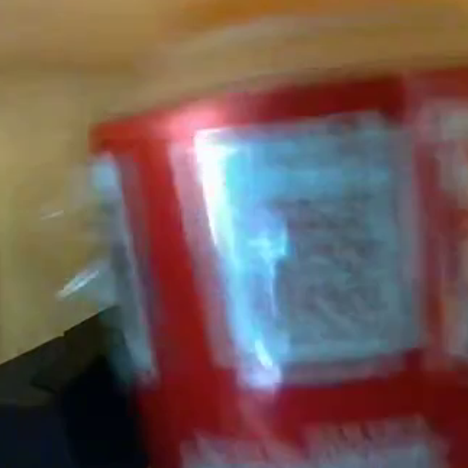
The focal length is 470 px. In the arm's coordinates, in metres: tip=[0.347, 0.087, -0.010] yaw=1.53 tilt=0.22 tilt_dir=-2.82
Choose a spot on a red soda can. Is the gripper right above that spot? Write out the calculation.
Red soda can: at (339, 260)
Spot straight below the gripper: (342, 300)
Error right in the image ≈ -0.001 m
Error up in the image ≈ 0.022 m
Image right, in the arm's axes = (cos(yaw), sin(yaw)) = (cos(1.53), sin(1.53)) = (0.041, 0.999)
Image up, in the arm's axes = (-sin(yaw), cos(yaw)) = (-0.999, 0.041)
Move = error right × image right + error up × image up = -0.001 × (0.041, 0.999) + 0.022 × (-0.999, 0.041) = (-0.022, 0.000) m
Target = tip + move = (0.347, 0.087) + (-0.022, 0.000) = (0.325, 0.087) m
Distance to move = √((-0.022)² + 0.000²) = 0.022 m
Lined up (within 0.02 m)? 0.022 ≥ 0.02, so no
